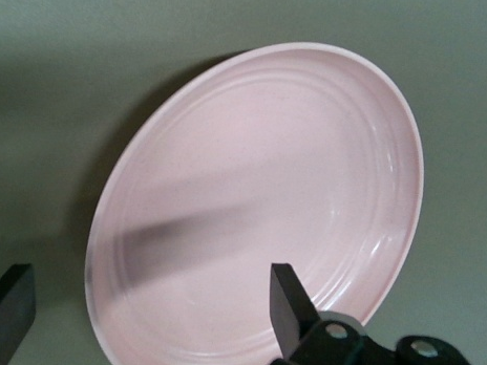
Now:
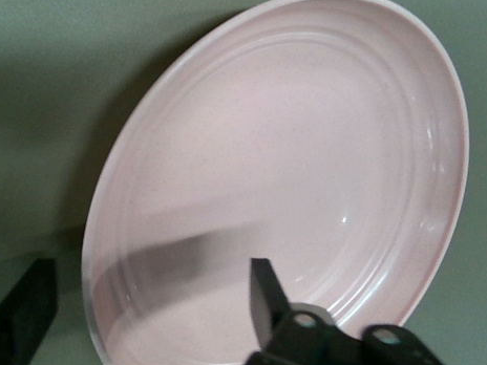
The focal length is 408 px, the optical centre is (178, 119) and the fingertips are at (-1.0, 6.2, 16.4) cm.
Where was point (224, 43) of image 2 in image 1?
[221, 77]
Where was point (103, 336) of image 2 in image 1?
[98, 309]
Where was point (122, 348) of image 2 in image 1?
[115, 320]
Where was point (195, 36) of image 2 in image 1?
[195, 71]
